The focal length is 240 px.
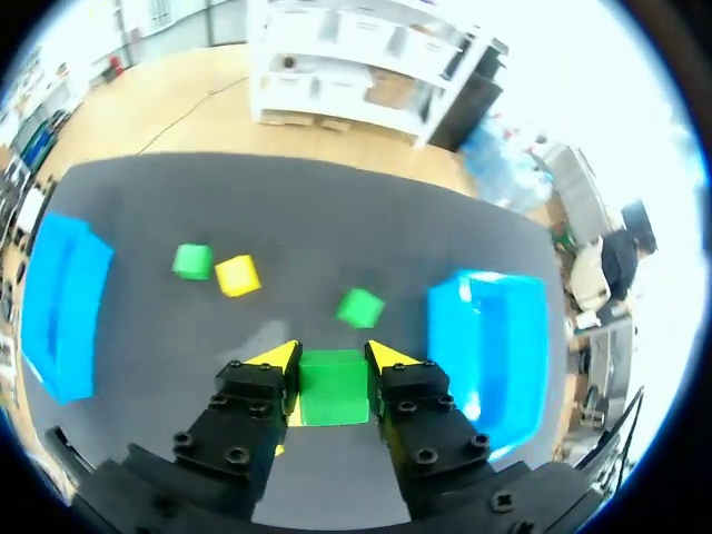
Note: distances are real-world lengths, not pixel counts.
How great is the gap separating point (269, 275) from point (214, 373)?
0.414 ft

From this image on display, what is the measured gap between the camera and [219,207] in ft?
0.861

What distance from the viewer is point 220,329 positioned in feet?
0.713

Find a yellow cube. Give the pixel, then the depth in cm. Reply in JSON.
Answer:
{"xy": [235, 276], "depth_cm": 21.1}

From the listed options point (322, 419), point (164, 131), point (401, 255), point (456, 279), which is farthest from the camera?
point (164, 131)

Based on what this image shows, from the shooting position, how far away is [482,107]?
3.506ft

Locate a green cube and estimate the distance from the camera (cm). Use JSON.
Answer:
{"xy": [332, 391], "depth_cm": 10.6}

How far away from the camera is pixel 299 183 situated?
0.295m

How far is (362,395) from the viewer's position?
10.6 cm

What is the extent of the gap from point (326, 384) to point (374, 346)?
3.1cm

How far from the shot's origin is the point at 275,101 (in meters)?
1.145

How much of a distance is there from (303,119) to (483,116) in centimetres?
119.1

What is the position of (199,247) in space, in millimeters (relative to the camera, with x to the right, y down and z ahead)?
(-149, -12, 215)

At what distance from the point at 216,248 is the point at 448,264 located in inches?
11.63

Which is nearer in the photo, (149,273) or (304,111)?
(149,273)

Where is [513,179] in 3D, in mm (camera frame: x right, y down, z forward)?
(1024, -477, 1071)

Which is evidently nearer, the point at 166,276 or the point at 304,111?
the point at 166,276

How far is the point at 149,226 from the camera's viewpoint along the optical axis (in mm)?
233

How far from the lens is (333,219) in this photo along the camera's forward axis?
0.936 feet
